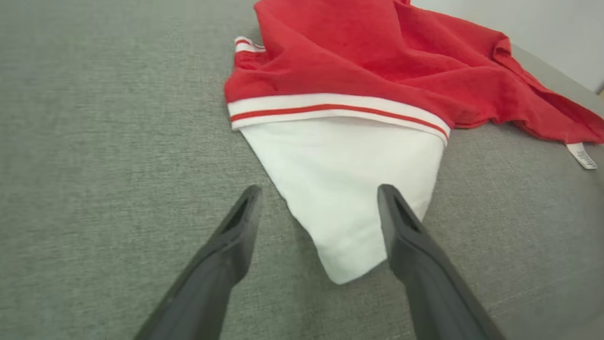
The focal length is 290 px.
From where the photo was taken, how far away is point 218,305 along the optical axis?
0.07 m

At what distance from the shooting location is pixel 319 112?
0.585ft

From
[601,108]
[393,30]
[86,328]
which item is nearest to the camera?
[86,328]

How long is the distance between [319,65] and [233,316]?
0.14m

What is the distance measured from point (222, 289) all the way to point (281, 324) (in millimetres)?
56

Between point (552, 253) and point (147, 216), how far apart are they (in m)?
0.24

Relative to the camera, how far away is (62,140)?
0.15 metres

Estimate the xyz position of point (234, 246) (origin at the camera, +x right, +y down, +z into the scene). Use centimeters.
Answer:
(-1.9, 2.1, 8.2)

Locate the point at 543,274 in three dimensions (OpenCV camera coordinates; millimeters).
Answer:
(149, 65, 170)

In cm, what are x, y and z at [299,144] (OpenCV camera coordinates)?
(-0.1, -1.5, 17.0)

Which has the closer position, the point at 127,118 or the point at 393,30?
the point at 127,118

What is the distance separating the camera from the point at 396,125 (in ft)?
0.61

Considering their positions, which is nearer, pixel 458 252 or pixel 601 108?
pixel 458 252

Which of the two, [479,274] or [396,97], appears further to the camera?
[396,97]

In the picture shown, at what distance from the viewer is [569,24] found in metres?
0.82

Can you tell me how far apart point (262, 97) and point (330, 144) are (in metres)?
0.05

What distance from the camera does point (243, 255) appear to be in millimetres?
86

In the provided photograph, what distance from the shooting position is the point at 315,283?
13.4cm

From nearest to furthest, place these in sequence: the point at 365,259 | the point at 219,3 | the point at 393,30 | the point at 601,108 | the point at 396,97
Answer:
the point at 365,259
the point at 396,97
the point at 393,30
the point at 219,3
the point at 601,108

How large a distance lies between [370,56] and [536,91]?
21.4 centimetres

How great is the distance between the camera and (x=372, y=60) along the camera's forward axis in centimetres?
22.7

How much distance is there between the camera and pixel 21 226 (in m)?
0.12

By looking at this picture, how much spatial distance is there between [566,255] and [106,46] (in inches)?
13.48
